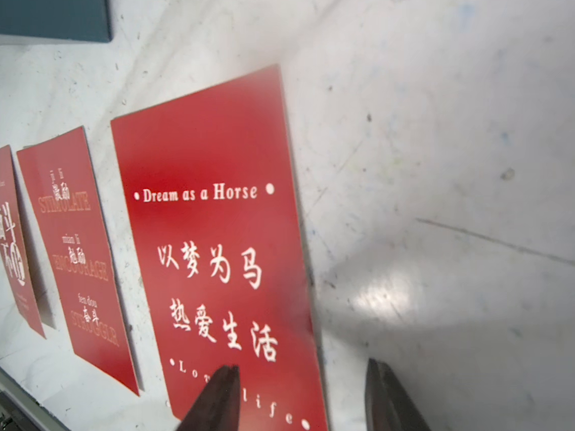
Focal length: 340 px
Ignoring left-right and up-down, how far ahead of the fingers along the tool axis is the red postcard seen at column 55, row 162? roughly 0.122 meters
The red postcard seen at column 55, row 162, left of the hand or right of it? left
